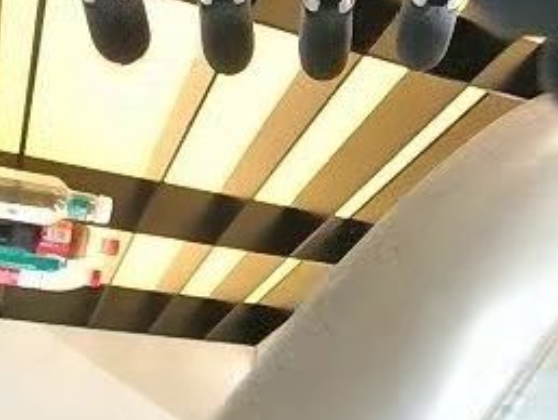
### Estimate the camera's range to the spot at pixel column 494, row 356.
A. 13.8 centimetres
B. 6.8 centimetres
A

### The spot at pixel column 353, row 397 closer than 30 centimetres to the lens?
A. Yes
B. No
A

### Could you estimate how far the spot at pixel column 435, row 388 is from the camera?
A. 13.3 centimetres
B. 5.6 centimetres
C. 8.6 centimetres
A

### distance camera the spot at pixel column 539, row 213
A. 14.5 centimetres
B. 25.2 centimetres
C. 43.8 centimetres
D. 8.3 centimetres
A

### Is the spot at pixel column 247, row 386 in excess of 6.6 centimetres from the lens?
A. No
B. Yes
B

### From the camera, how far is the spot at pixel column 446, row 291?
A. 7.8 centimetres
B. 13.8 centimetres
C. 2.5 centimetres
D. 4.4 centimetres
B

